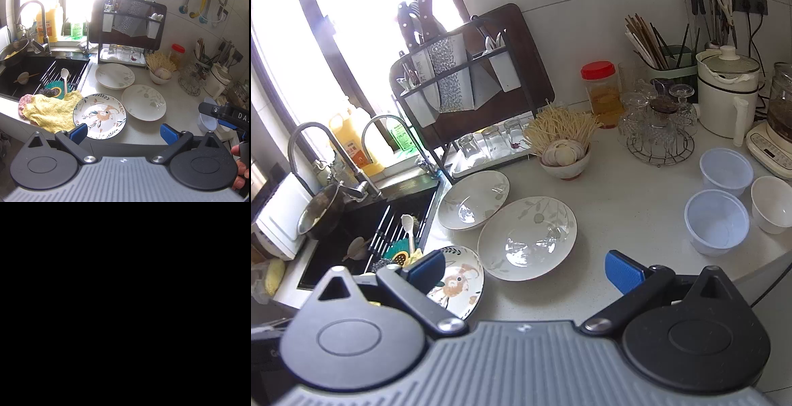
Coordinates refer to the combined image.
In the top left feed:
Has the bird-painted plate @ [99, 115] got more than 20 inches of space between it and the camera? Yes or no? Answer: No
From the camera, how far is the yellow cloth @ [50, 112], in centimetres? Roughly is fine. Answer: Estimated at 37 centimetres.
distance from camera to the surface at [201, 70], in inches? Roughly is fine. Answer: It's about 23 inches away.
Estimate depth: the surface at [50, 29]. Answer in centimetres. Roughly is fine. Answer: Somewhere near 57 centimetres.
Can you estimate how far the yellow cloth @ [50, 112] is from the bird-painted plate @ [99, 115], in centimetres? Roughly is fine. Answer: Approximately 19 centimetres.
